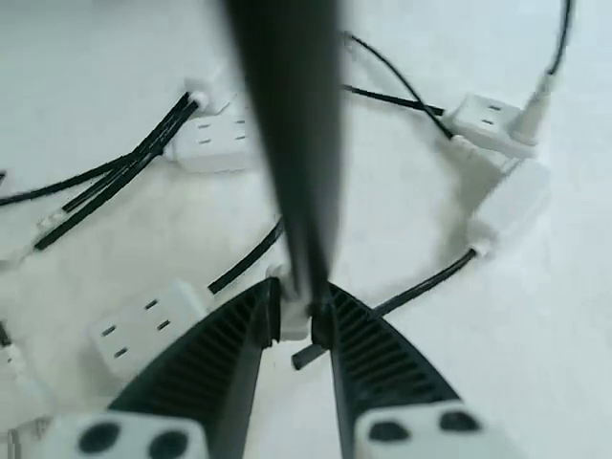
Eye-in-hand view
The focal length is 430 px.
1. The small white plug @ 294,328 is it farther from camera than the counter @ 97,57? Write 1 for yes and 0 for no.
0
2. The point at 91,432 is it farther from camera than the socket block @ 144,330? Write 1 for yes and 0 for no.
0
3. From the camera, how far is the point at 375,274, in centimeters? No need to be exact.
23 cm
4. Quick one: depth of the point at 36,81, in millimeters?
313 mm
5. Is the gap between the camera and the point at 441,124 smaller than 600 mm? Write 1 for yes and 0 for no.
1
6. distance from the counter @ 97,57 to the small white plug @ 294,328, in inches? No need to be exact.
11 in
